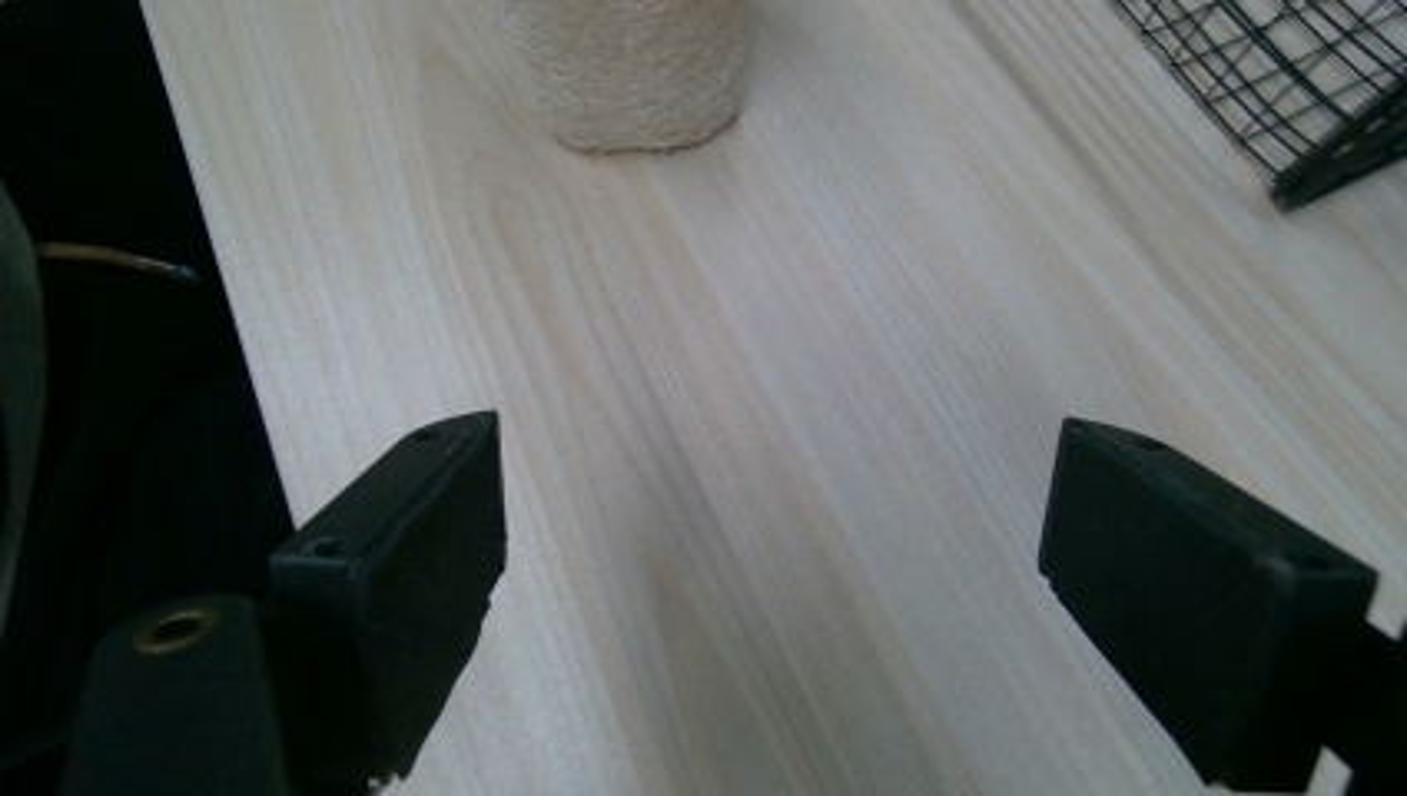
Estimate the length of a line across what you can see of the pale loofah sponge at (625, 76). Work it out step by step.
Physical span ≈ 5.1 cm
Endpoints: (529, 76), (741, 76)
Span in the image = 741 - 529 = 212 px
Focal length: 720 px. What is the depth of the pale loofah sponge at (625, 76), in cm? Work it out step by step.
Distance = focal length × physical span / span in the image = 720 × 5.1 / 212 = 17.3 cm
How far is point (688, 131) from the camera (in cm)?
18.2
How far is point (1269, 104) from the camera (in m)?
0.183
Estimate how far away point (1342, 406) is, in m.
0.158
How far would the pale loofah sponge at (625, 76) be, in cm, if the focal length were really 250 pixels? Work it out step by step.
Distance = focal length × physical span / span in the image = 250 × 5.1 / 212 = 6.0 cm
